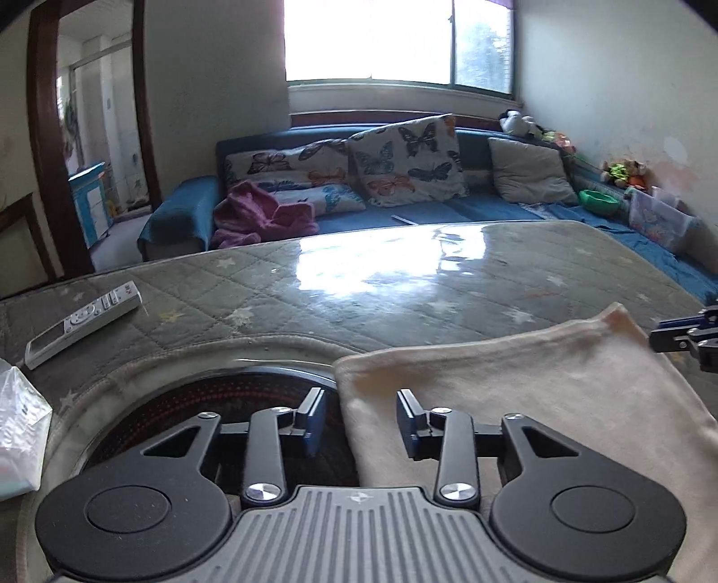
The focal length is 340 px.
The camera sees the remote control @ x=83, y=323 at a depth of 24 centimetres.
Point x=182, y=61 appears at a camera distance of 114 centimetres.
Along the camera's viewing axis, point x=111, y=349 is 23 centimetres out.
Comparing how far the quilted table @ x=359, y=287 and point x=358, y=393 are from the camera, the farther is the quilted table @ x=359, y=287.
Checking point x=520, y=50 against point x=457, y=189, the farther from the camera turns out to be point x=520, y=50.
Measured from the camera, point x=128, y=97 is 250 centimetres away.
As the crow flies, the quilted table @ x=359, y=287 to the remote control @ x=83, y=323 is 28 centimetres.
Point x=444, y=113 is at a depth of 223 centimetres.
